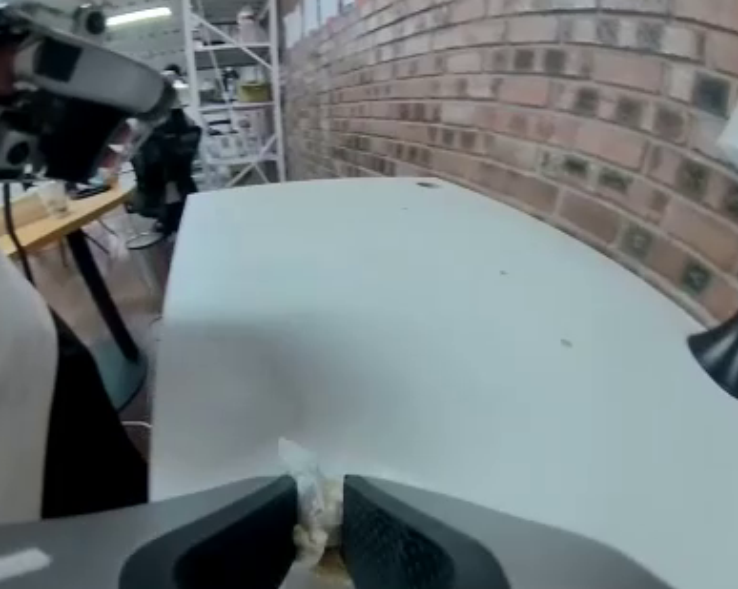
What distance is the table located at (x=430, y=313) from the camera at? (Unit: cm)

It's roughly 23.2 centimeters from the lens.

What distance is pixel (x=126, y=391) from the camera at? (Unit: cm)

It's roughly 90.8 centimeters from the lens.

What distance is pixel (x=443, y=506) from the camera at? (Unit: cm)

It's roughly 7.1 centimeters from the lens.

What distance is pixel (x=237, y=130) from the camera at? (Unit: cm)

It's roughly 200.7 centimeters from the lens.

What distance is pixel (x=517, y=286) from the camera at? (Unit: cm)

It's roughly 28.9 centimeters from the lens.

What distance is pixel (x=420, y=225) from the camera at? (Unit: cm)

It's roughly 41.1 centimeters from the lens.

